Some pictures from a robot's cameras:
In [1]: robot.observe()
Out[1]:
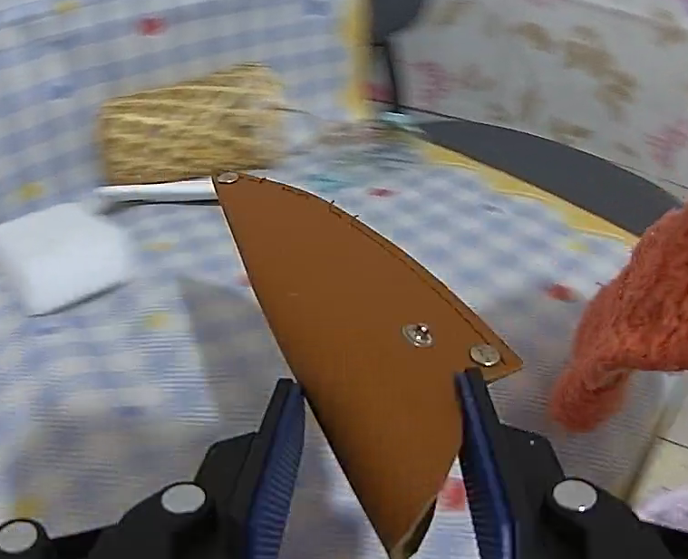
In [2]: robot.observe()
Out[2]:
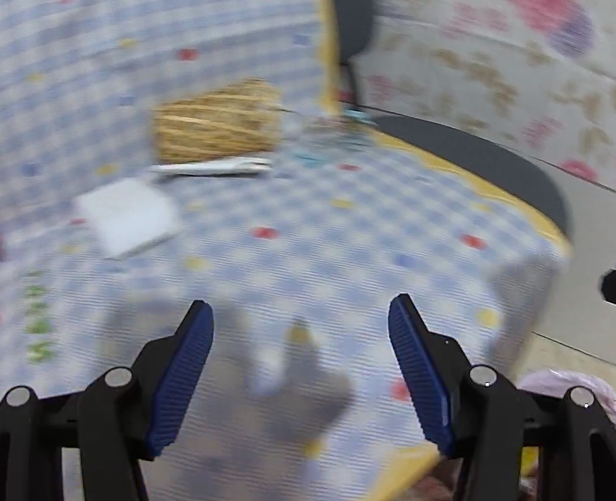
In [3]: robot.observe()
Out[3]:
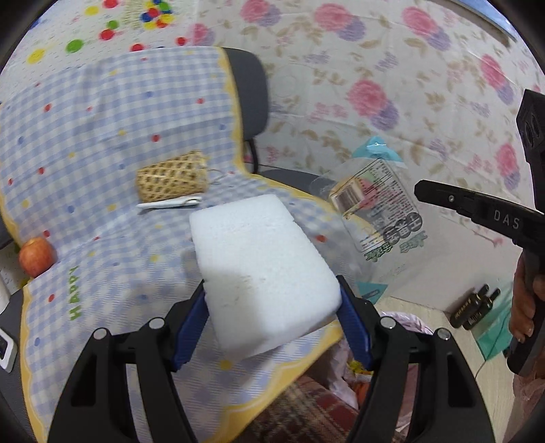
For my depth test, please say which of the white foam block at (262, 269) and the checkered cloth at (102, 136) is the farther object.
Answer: The checkered cloth.
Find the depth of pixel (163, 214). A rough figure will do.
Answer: 33 centimetres.
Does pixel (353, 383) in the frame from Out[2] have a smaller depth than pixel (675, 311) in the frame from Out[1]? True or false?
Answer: False.
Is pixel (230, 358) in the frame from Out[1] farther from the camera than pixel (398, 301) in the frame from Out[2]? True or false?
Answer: True.
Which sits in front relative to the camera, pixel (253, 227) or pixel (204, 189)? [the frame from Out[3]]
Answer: Pixel (253, 227).
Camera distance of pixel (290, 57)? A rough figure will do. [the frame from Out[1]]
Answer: 49 centimetres.
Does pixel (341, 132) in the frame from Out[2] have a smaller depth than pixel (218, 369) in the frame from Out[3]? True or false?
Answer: False.
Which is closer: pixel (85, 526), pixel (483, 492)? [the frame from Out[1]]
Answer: Pixel (483, 492).
